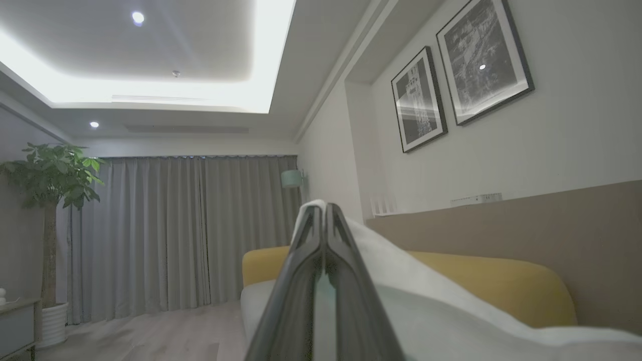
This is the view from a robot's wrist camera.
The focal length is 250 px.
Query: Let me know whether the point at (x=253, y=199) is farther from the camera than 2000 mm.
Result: yes
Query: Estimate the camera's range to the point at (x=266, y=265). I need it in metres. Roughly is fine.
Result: 2.74
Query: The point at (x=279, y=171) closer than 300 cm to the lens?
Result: no
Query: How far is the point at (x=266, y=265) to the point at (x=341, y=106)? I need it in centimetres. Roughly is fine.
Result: 188
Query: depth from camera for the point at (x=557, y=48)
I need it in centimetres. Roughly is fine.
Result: 94
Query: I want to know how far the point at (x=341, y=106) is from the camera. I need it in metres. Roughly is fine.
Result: 2.33
